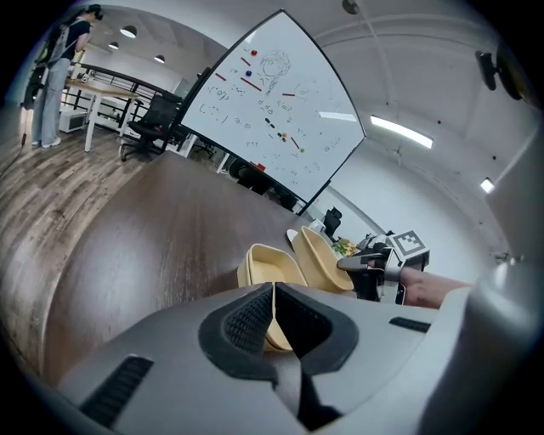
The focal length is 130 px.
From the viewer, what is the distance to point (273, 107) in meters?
0.61

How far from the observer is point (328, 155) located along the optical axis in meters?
0.97

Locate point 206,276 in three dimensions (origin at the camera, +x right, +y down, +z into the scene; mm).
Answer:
(-101, 91, 177)

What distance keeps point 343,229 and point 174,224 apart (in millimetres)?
3509

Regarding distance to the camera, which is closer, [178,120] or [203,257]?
[203,257]

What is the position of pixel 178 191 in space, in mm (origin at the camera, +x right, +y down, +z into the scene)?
(-232, -67, 277)

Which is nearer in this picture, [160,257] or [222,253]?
[160,257]

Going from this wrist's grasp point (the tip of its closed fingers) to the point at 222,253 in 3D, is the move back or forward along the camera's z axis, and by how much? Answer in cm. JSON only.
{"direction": "forward", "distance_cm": 12.5}

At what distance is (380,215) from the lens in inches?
97.50

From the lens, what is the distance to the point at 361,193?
2.89m

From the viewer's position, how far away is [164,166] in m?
0.31

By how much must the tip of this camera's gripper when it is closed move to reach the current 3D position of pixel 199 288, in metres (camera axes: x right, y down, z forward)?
(-0.110, 0.048, 0.046)

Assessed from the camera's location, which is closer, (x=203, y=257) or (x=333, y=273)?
(x=203, y=257)

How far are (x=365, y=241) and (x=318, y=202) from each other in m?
1.96

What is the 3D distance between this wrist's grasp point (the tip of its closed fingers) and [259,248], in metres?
0.12

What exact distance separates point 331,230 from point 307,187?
6.249 ft

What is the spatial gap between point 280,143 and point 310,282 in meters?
0.84

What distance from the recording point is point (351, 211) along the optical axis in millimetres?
2998

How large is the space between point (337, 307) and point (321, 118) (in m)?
1.07

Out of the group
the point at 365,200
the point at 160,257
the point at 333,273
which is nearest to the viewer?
the point at 160,257

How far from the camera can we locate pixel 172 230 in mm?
194

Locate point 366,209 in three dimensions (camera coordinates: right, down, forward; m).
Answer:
(2.380, -0.214, 2.733)

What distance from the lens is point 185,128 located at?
517 millimetres

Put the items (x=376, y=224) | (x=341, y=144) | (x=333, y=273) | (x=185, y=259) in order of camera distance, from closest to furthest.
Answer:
1. (x=185, y=259)
2. (x=333, y=273)
3. (x=341, y=144)
4. (x=376, y=224)

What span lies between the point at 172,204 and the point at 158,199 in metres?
0.03

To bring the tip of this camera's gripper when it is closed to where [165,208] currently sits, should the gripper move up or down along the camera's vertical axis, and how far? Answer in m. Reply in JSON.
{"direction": "up", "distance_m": 0.073}

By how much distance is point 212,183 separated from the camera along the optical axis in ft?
1.40
